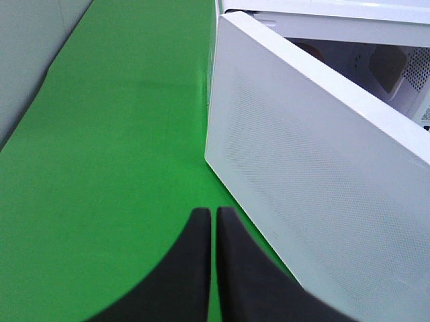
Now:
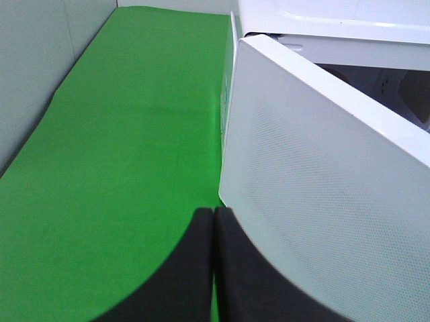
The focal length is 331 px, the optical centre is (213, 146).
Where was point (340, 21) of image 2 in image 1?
[310, 0]
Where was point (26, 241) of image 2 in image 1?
[33, 198]
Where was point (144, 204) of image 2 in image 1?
[138, 167]
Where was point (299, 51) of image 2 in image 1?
[272, 27]
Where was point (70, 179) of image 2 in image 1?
[69, 146]
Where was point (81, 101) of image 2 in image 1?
[75, 75]
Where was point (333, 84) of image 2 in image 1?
[297, 54]
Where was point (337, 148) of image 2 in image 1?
[299, 106]
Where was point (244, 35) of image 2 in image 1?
[224, 12]
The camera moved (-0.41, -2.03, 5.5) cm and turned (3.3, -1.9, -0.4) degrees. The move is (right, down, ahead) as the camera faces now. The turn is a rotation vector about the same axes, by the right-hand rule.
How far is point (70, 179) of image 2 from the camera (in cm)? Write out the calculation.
Match in image 1: (69, 146)
Lens distortion: small
Corrected for the turn = (69, 146) rotated by (-3.3, 1.9, 0.4) degrees = (82, 164)
Shift in y = 164 - 179 = -15 px
Pixels from centre = 164 - 146 = 18 px
Depth = (focal length × move down - pixels from centre × move ahead) / shift = (331 × (-2.03) - 18 × 5.5) / (-15) = (-671.93 - 99) / (-15) = -770.93 / (-15) = 51.4 cm
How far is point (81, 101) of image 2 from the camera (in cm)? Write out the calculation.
Match in image 1: (75, 75)
Lens distortion: small
Corrected for the turn = (75, 75) rotated by (-3.3, 1.9, 0.4) degrees = (90, 95)
Shift in x = 90 - 81 = 9 px, too small to triangulate
Depth by eye ≈ 66.8 cm
